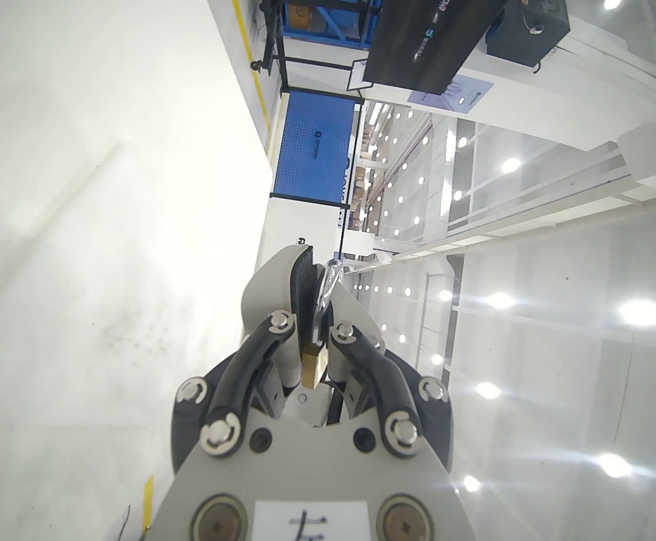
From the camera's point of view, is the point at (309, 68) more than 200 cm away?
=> Yep.
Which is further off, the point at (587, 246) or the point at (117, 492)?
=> point at (587, 246)
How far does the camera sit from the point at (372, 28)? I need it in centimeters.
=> 214
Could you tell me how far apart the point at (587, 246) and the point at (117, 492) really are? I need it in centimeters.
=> 735
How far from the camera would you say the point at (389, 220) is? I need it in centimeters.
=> 804
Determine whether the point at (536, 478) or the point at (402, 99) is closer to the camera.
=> point at (402, 99)
